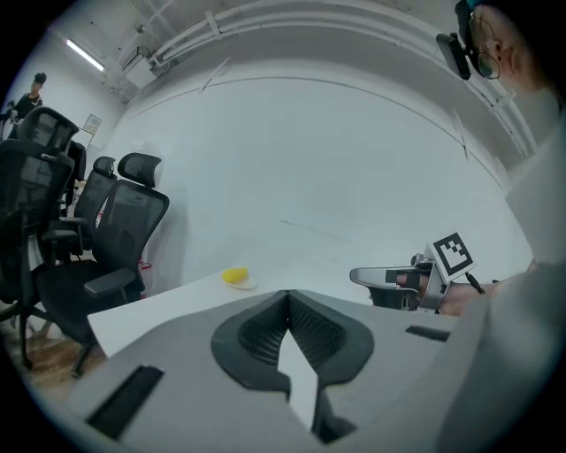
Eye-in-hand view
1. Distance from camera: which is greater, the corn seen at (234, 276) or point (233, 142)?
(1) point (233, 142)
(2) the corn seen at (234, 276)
(1)
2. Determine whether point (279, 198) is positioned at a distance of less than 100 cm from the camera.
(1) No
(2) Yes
(2)
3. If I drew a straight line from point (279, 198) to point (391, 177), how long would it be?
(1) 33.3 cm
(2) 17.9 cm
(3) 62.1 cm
(3)
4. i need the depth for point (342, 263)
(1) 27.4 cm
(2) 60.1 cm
(2)
